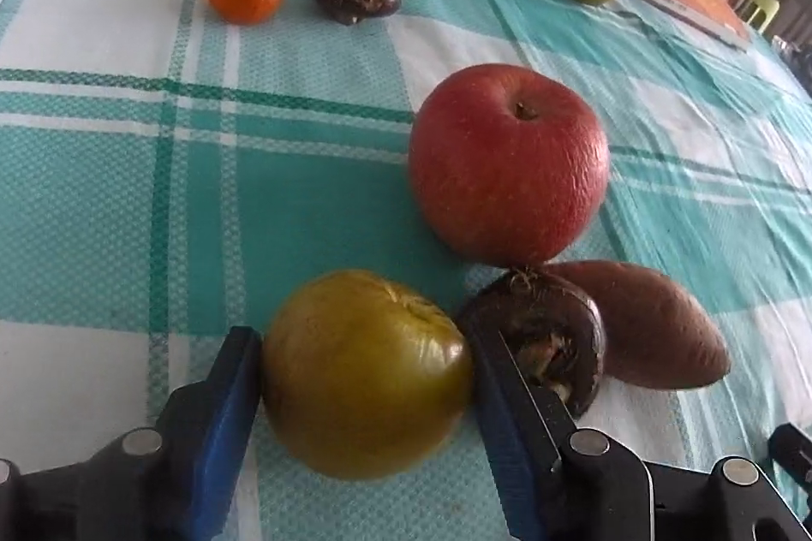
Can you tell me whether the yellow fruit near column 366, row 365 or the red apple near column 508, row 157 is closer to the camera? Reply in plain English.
Between the yellow fruit near column 366, row 365 and the red apple near column 508, row 157, the lens is nearest to the yellow fruit.
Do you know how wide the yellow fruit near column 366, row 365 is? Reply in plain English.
A gripper closing on the yellow fruit near column 366, row 365 needs an opening of about 4.5 centimeters.
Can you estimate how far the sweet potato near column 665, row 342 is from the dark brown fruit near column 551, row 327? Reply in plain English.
The dark brown fruit near column 551, row 327 and the sweet potato near column 665, row 342 sit about 4.9 centimeters from each other.
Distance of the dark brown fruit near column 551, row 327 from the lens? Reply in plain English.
The photo places the dark brown fruit near column 551, row 327 at a depth of 13.4 centimeters.
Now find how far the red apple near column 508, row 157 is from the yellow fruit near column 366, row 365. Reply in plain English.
The straight-line distance between the yellow fruit near column 366, row 365 and the red apple near column 508, row 157 is 7.2 centimeters.
